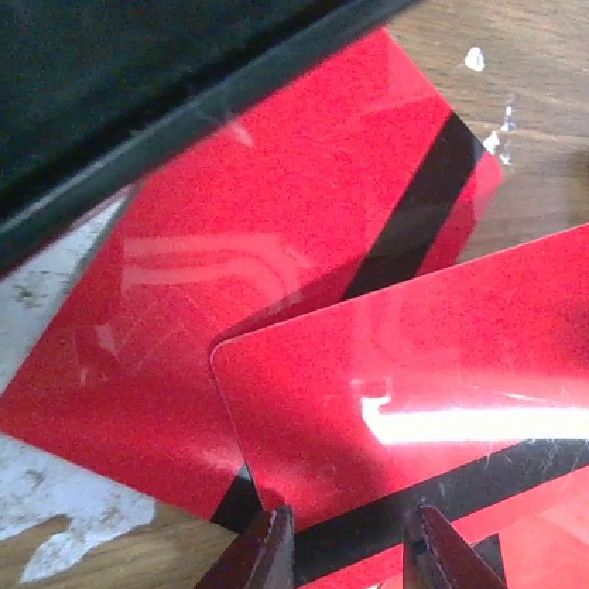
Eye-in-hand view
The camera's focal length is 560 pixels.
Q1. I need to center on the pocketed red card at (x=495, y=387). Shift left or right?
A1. right

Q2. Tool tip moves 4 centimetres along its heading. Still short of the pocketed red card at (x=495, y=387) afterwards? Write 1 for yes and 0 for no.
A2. 0

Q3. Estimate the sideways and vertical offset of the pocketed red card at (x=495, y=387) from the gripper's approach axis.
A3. right by 2.7 centimetres and up by 2.1 centimetres

